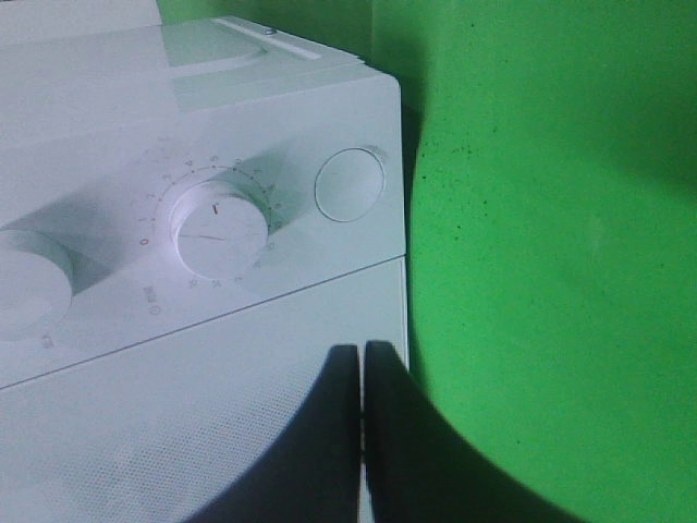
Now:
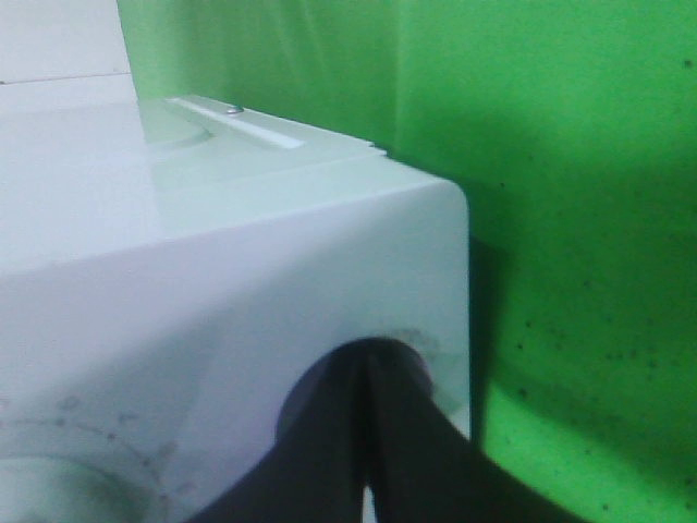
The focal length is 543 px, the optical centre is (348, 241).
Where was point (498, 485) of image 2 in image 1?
on the gripper
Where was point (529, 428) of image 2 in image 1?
[430, 197]
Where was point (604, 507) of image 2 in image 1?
[457, 224]
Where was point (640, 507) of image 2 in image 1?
[467, 218]
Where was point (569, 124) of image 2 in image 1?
[442, 49]
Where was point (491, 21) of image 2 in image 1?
out of view
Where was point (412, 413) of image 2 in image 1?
on the gripper
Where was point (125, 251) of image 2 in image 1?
[257, 103]
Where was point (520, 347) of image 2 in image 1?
[425, 158]
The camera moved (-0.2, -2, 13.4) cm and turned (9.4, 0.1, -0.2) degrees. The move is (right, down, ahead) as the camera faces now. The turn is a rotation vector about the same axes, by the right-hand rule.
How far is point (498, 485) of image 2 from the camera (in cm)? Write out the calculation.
In image 1: it moves with the camera, so can't triangulate
Depth by eye: about 6.8 cm
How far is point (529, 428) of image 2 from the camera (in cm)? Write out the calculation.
In image 1: (430, 197)
Lens distortion: small
Corrected for the turn = (430, 197) rotated by (-9.4, -0.1, 0.2) degrees = (429, 287)
Disparity in y = 287 - 428 = -141 px
Pixels from centre = 287 - 241 = 46 px
Depth = (focal length * move down - pixels from centre * move ahead) / disparity = (543 * (-2) - 46 * 13.4) / (-141) = (-1086 - 616.4) / (-141) = -1702.4 / (-141) = 12.1 cm
